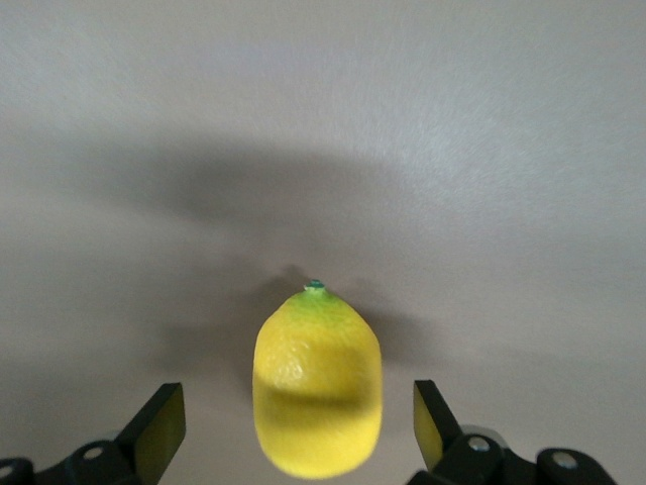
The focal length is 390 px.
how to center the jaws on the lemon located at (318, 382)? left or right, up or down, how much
right: 0.8 centimetres and up: 1.1 centimetres
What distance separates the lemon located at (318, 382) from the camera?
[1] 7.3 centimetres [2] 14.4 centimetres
[2]
